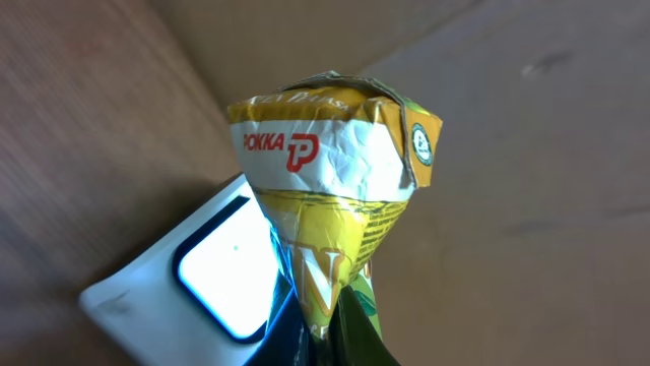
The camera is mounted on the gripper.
Question: 600 mm — is the spot at pixel (460, 200) closer than that to the camera?
Answer: yes

Question: Let me know the depth of the spot at pixel (16, 168).
Answer: about 186 mm

Question: So how far is the spot at pixel (301, 20) from the spot at pixel (618, 52)?
Answer: about 180 mm

